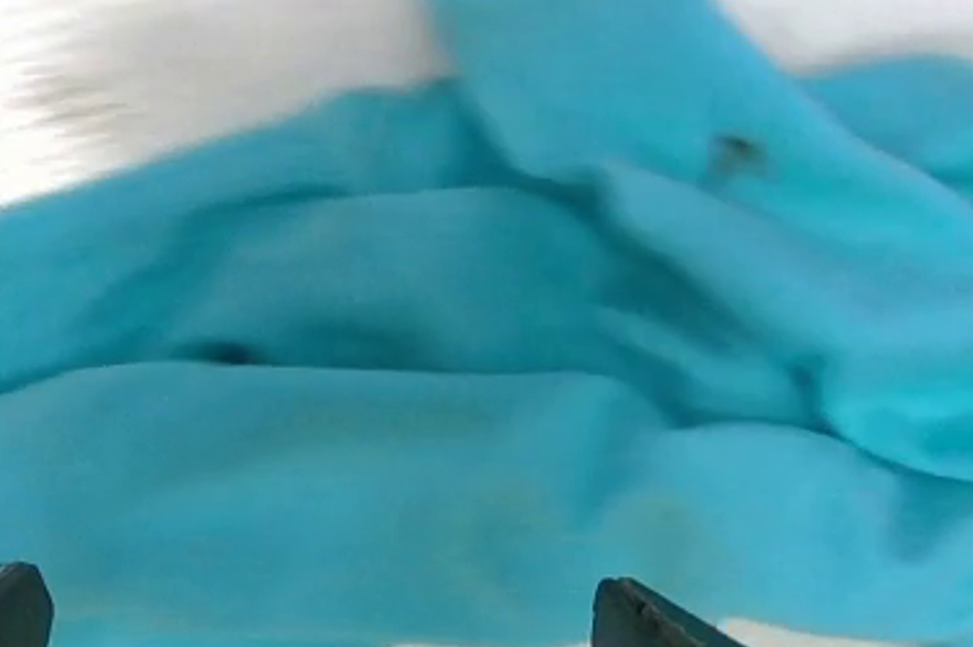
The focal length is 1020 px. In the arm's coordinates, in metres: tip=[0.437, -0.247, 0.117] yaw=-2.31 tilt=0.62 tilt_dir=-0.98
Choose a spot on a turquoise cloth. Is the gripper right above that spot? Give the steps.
Turquoise cloth: pixel (322, 389)
Going straight down, the gripper lands at: (278, 478)
Gap right in the image ≈ 0.009 m
Gap up in the image ≈ 0.019 m
Image right, in the arm's axes = (cos(yaw), sin(yaw)) = (cos(-2.31), sin(-2.31)) = (-0.674, -0.739)
Image up, in the arm's axes = (-sin(yaw), cos(yaw)) = (0.739, -0.674)
Move = gap right · image right + gap up · image up = 0.009 · (-0.674, -0.739) + 0.019 · (0.739, -0.674) = (0.008, -0.019) m
Target = tip + move = (0.437, -0.247) + (0.008, -0.019) = (0.445, -0.266) m
Length of the move = √(0.008² + (-0.019)²) = 0.021 m
Lined up (within 0.02 m)? 0.021 ≥ 0.02, so no
